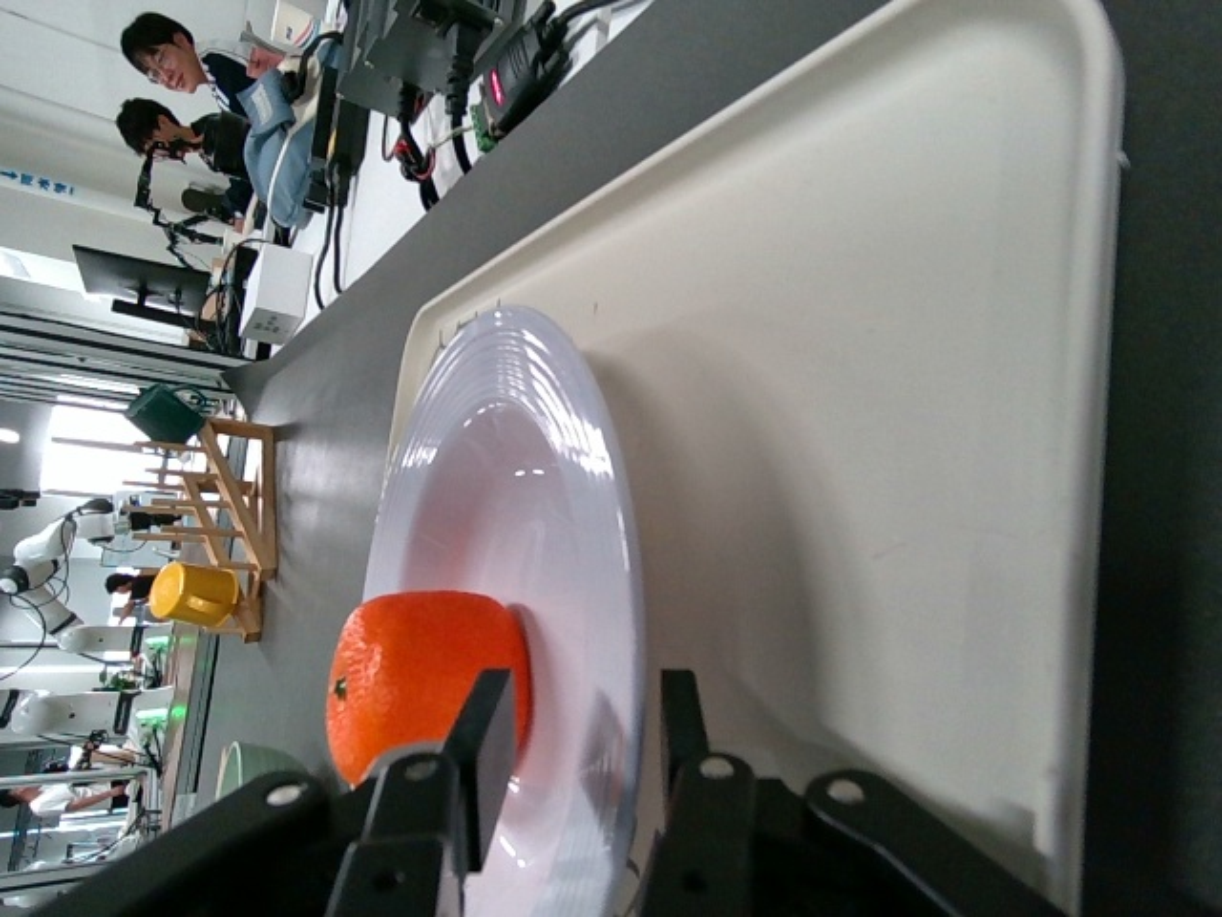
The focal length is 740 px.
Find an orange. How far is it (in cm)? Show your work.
Pixel: (411, 677)
Edges: (326, 699), (529, 654)
Apparent span = √((529 - 326)² + (699 - 654)²) = 208 px
True span ≈ 6.2 cm
Depth = focal length × true span / apparent span = 740 × 6.2 / 208 = 22.1 cm
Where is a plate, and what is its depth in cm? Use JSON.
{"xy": [518, 497], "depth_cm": 25.3}
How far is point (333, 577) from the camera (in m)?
0.58
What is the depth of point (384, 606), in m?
0.23
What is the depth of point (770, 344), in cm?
17.9
